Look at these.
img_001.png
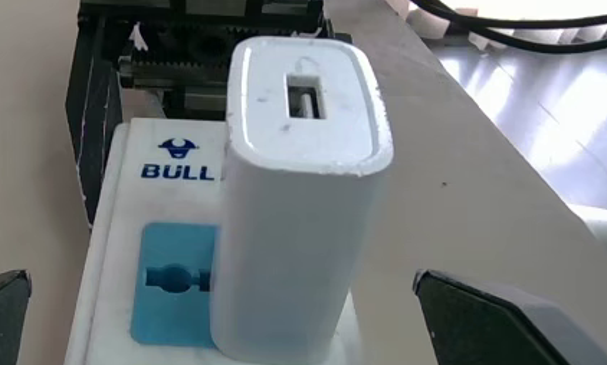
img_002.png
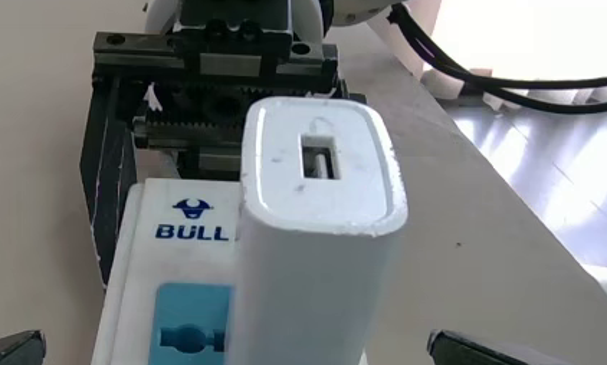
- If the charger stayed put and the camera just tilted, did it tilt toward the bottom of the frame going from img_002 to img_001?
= yes
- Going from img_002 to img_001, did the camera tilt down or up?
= down
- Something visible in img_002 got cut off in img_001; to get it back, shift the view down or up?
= up
